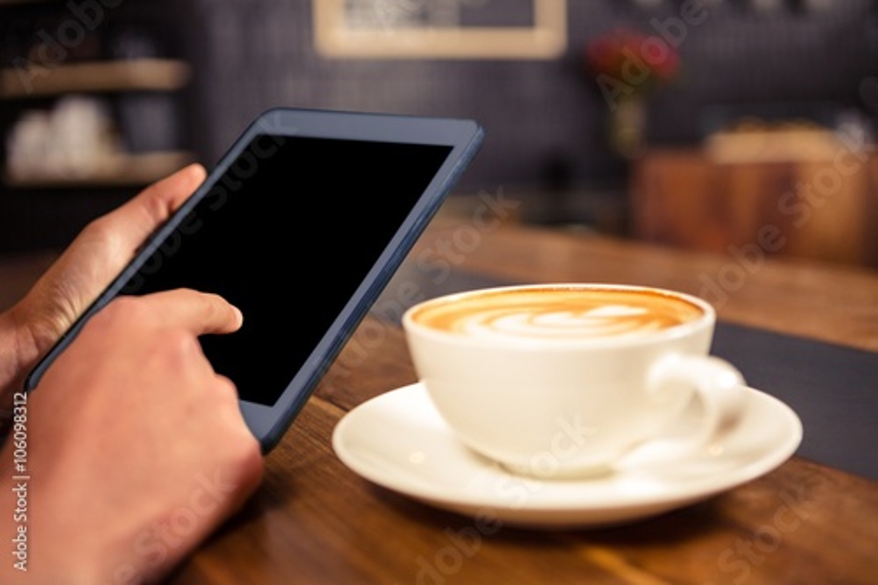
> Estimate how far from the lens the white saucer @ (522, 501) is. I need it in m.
0.491 m.
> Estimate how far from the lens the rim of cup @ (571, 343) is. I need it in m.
0.501 m.
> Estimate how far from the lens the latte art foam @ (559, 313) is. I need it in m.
0.541 m.
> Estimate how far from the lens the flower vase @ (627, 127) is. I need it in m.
3.281 m.
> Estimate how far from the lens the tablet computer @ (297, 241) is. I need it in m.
0.637 m.
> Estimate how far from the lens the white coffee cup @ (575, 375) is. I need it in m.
0.499 m.
